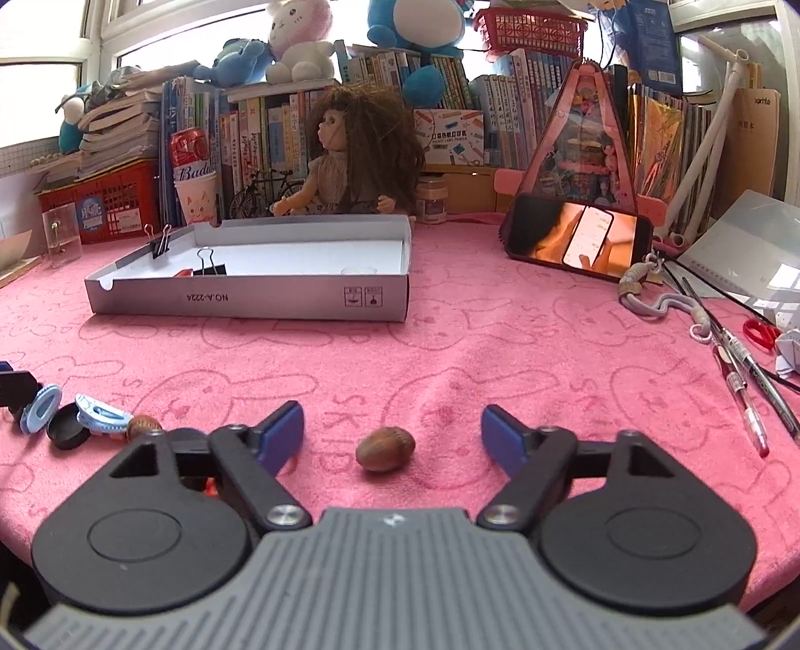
**For a two-finger grasp, how wide is the brown nut @ (x=387, y=448) (meters)?**
0.023 m

